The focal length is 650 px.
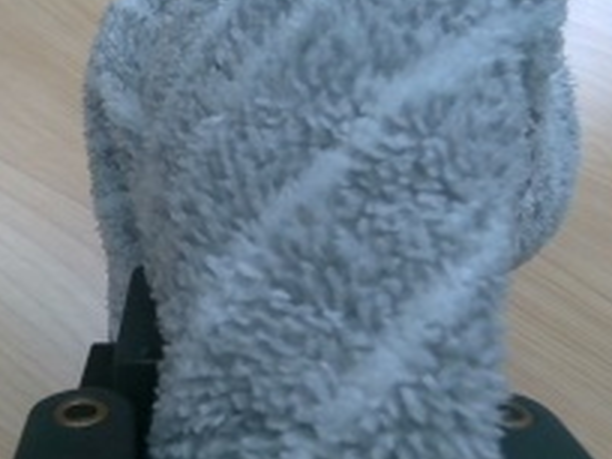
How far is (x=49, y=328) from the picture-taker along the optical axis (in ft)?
0.726

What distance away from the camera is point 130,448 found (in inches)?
2.62

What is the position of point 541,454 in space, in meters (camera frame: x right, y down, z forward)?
(0.025, 0.024, 0.073)

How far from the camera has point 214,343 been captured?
68 mm

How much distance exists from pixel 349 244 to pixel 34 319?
0.186m

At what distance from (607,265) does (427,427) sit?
0.249 metres

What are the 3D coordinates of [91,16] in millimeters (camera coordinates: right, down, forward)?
(-99, -98, 294)

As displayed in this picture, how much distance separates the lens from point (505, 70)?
0.075 m

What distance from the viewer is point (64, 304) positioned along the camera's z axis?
0.745 feet

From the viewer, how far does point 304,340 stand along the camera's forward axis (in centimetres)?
6.6

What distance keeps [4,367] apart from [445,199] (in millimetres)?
191

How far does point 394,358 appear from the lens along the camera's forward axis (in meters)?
0.065

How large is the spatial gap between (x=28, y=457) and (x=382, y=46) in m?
0.058

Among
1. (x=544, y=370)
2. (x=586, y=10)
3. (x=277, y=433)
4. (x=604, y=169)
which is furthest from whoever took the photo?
(x=586, y=10)

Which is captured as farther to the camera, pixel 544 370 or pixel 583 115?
pixel 583 115

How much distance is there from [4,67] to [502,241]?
260 mm

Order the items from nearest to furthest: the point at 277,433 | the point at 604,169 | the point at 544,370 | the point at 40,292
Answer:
the point at 277,433, the point at 40,292, the point at 544,370, the point at 604,169

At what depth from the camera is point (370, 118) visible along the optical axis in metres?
0.072

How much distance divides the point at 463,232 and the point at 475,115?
0.042 feet

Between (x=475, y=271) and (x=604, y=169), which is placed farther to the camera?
(x=604, y=169)

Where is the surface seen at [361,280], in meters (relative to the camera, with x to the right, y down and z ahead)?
(0.005, 0.005, 0.068)

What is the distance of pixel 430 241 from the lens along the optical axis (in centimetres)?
6.9

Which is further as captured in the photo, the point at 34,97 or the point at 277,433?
the point at 34,97
